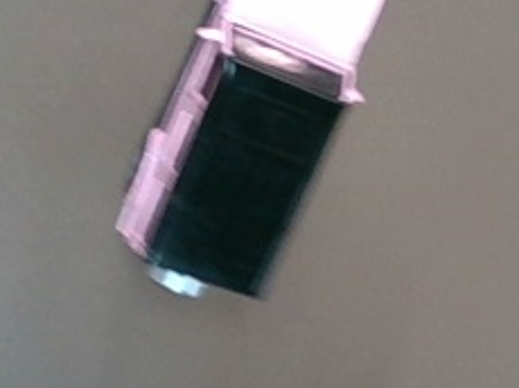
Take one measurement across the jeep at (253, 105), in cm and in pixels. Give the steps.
Physical span ~ 5.6 cm
Edges: (182, 74), (330, 140)
Span in pixels = sqrt((330 - 182)**2 + (140 - 74)**2) = 162 px
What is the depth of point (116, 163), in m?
0.314
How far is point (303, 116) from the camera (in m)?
0.276
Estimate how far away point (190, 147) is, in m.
0.271
